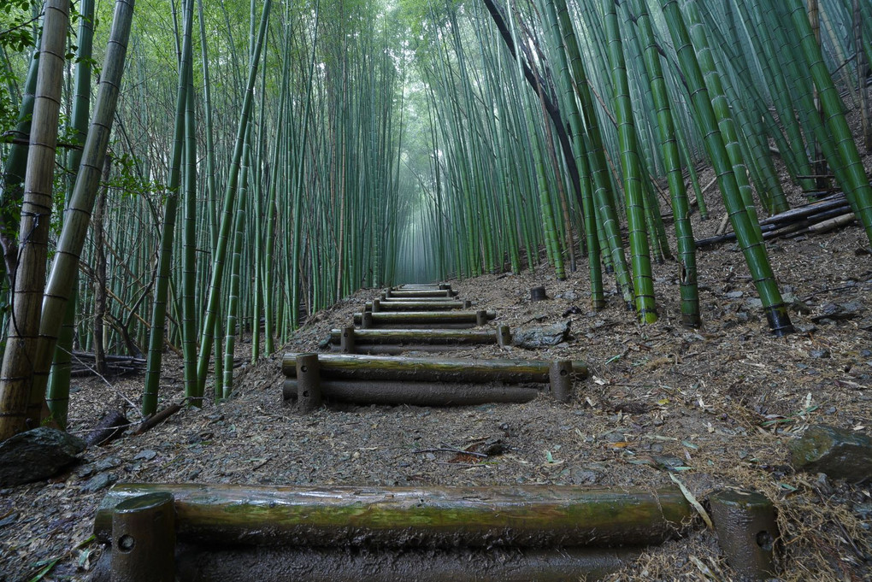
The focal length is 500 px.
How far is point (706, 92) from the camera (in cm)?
165.9
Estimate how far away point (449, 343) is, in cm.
243.8
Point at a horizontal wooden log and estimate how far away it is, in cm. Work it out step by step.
Pixel: (412, 514)
Opposite edges: (98, 509), (692, 519)
Span in the image = sqrt((692 - 98)**2 + (519 - 509)**2) = 594 px
Real span ~ 121.3 cm
Distance from the camera = focal length * real span / span in the image = 500 * 121.3 / 594 = 102.1 cm
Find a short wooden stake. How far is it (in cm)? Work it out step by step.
Pixel: (308, 382)
Opposite edges: (308, 354), (309, 411)
Span in the image = sqrt((309 - 308)**2 + (411 - 354)**2) = 57 px
Real span ~ 20.5 cm
Distance from the camera = focal length * real span / span in the image = 500 * 20.5 / 57 = 179.8 cm
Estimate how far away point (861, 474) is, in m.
1.047
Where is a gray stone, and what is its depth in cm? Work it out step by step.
Pixel: (540, 336)
Opposite edges: (512, 341), (568, 331)
Span in the image = sqrt((568 - 512)**2 + (341 - 331)**2) = 57 px
Real span ~ 25.4 cm
Distance from the camera = focal length * real span / span in the image = 500 * 25.4 / 57 = 222.8 cm
